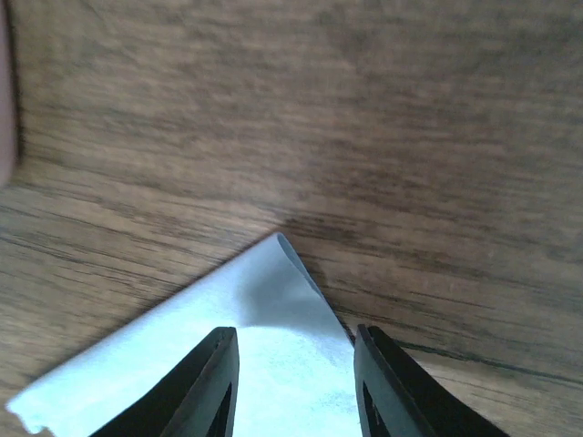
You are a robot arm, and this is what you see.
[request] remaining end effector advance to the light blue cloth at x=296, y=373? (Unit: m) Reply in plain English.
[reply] To be level with the light blue cloth at x=296, y=373, the gripper must still advance 0.006 m.
